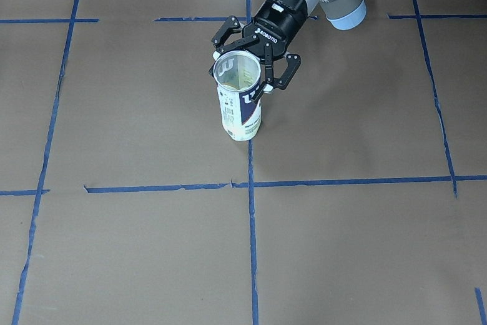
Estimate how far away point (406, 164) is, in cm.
86.2
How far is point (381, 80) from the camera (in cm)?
94.8
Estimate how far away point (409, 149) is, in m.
0.881
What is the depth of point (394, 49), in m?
0.979
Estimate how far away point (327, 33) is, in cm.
98.8
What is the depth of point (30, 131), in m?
0.856
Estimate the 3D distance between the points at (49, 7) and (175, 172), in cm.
50.3
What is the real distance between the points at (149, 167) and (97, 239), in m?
0.158
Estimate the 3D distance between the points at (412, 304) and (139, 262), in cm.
48.8
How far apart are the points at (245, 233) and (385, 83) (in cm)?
44.1
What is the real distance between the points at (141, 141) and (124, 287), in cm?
27.5
